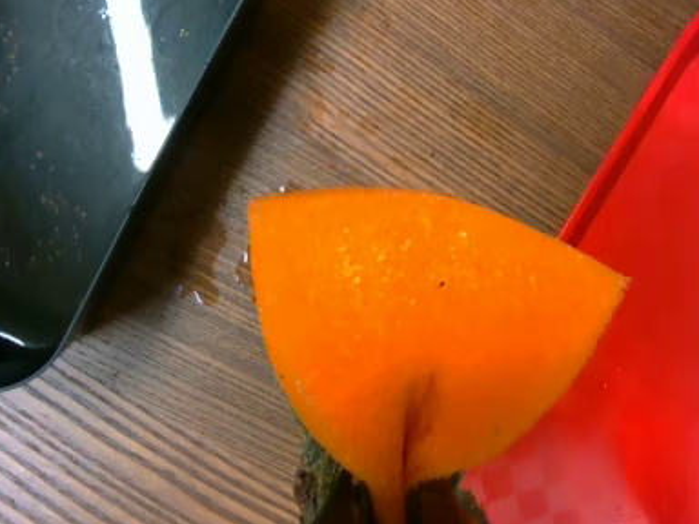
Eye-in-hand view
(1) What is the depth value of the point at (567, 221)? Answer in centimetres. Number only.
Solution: 21.7
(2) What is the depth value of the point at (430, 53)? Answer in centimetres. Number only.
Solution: 22.9
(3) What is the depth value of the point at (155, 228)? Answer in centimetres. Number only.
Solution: 22.4
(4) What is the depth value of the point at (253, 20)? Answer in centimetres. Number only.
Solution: 22.5
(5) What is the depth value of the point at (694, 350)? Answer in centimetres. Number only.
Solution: 23.0
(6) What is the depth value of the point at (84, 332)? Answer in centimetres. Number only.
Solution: 21.9
